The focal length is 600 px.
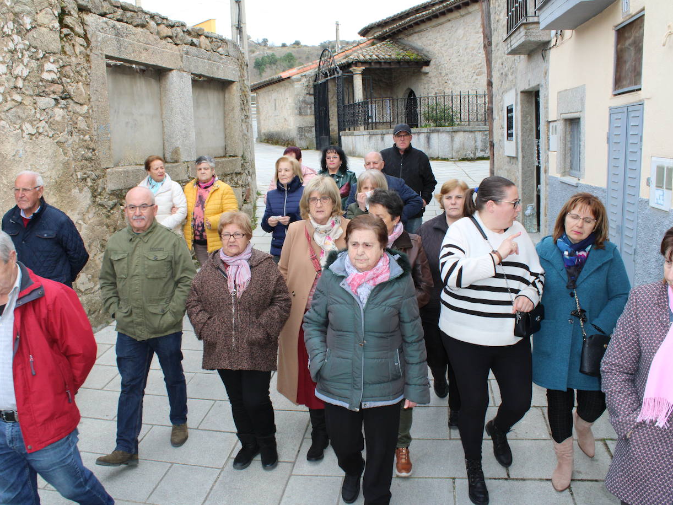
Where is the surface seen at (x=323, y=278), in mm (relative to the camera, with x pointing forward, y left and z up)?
(3048, 65, -130)

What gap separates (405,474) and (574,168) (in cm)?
541

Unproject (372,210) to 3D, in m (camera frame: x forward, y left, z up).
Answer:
(3.65, -0.22, 0.26)

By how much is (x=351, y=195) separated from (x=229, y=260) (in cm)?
255

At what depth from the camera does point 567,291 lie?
3.18 m

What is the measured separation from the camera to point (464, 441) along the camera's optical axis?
329cm

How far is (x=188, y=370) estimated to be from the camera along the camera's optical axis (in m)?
5.21

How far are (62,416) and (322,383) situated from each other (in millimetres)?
1223

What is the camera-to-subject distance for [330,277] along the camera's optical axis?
3.01 meters

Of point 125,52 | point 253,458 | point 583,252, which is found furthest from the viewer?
point 125,52

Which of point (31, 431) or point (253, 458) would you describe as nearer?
point (31, 431)

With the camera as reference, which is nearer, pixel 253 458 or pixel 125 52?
pixel 253 458

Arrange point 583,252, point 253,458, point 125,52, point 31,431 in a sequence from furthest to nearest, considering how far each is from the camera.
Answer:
point 125,52
point 253,458
point 583,252
point 31,431

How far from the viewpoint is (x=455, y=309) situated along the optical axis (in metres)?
3.15

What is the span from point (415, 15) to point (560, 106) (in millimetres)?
16829

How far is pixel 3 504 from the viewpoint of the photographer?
2707 mm

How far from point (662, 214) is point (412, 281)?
268cm

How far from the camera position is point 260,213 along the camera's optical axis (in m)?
11.3

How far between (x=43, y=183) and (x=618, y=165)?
500cm

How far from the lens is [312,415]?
3.77 meters

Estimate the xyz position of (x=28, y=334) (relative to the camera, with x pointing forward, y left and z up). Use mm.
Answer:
(2608, 1356, -363)

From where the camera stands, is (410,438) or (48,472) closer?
(48,472)

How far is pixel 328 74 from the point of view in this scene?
16812mm
